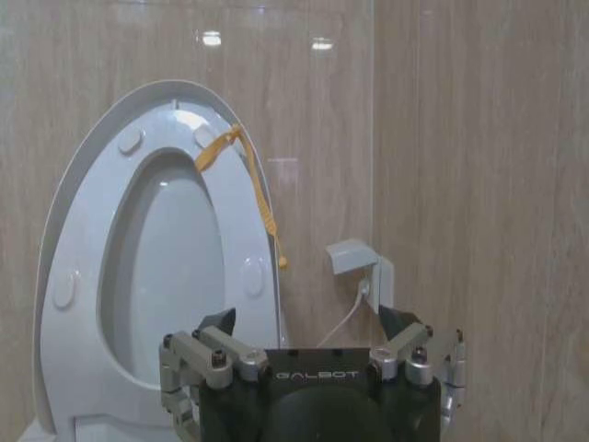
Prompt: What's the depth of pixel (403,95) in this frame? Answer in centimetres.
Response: 67.6 centimetres

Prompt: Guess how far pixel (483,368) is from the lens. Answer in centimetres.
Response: 42.6 centimetres

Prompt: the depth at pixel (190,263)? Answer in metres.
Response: 0.549 metres

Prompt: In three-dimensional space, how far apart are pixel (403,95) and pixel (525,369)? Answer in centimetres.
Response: 47.9 centimetres

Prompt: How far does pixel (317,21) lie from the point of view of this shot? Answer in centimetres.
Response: 82.3 centimetres

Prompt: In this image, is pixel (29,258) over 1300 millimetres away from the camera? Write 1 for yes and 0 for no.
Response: 0

